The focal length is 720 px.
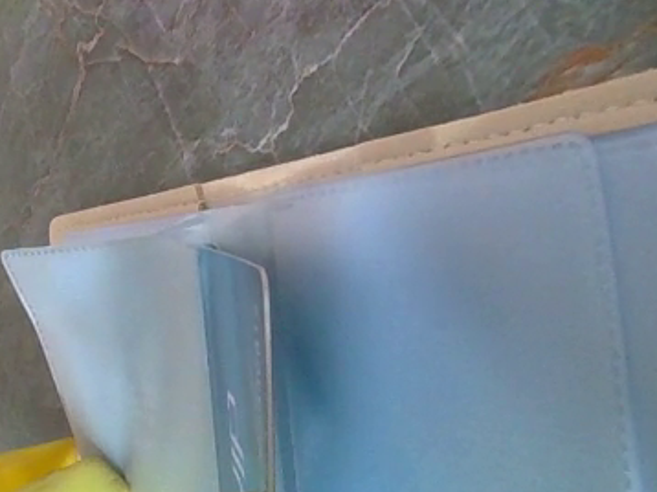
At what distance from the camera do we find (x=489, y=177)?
9.2 cm

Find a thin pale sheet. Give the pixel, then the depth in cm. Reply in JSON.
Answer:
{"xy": [237, 364], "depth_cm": 12.6}

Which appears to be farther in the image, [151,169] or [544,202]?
[151,169]

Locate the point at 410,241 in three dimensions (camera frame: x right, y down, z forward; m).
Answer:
(0.011, -0.001, 0.101)

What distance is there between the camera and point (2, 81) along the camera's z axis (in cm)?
21.5

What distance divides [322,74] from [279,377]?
0.05 m

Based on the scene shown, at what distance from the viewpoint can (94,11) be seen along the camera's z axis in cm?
17.1

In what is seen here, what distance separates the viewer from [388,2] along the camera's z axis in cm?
10.8

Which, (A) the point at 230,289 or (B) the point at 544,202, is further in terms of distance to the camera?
(A) the point at 230,289

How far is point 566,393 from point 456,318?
0.67 inches

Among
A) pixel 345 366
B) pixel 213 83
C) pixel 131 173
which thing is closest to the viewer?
pixel 345 366

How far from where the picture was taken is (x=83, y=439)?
0.16m

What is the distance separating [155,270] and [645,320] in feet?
0.29

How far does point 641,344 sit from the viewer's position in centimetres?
8.0

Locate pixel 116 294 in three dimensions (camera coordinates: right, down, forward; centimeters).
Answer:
(-4.3, 1.0, 14.4)

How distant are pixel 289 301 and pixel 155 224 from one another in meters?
0.05

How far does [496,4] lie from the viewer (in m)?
0.10

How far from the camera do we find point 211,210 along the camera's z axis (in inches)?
5.37
